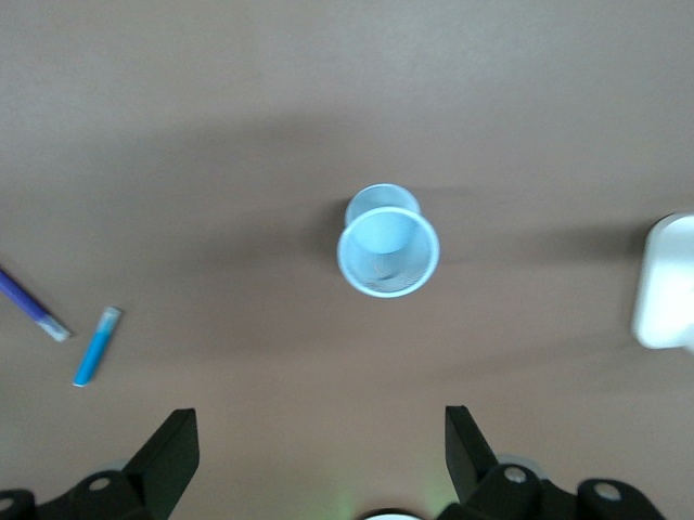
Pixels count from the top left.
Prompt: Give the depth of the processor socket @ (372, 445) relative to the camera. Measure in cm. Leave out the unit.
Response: not visible

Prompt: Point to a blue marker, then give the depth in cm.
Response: (95, 347), 53.5 cm

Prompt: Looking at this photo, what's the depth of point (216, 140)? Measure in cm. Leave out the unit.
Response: 43.8

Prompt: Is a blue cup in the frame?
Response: yes

